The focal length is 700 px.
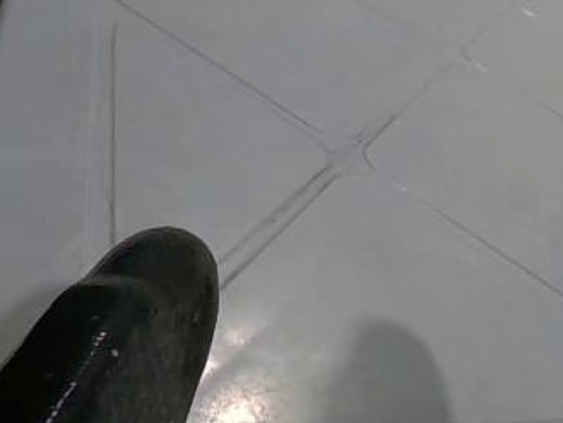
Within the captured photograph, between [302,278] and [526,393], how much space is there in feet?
0.186

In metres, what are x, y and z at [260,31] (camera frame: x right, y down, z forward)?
(-0.007, -0.067, 0.262)

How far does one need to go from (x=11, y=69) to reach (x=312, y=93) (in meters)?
0.090

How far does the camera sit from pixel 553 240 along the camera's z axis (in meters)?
0.200

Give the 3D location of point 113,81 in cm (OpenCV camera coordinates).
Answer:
(-4.8, -3.8, 20.9)

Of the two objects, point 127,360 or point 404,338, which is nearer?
point 127,360

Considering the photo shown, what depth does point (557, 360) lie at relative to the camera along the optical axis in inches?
6.25

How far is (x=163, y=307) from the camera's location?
3.21 inches

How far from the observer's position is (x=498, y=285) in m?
0.176

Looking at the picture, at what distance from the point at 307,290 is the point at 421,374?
32mm

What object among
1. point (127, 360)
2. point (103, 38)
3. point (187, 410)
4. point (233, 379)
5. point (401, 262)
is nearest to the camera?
point (127, 360)

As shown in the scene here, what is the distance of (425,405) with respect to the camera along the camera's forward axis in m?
0.140

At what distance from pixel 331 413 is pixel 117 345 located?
0.072 m

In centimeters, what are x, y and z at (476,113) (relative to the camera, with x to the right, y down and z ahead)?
(7.4, -3.7, 25.5)

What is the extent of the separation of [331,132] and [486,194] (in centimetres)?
5.2

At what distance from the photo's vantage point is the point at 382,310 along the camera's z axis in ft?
0.521

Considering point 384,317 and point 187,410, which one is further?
point 384,317

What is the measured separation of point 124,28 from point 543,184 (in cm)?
14.8

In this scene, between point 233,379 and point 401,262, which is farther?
point 401,262

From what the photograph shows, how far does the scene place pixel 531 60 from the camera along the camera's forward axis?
1.040 feet

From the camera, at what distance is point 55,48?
0.708ft

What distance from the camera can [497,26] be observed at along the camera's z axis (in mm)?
342

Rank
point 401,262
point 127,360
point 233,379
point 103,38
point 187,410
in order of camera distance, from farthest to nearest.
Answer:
point 103,38 → point 401,262 → point 233,379 → point 187,410 → point 127,360
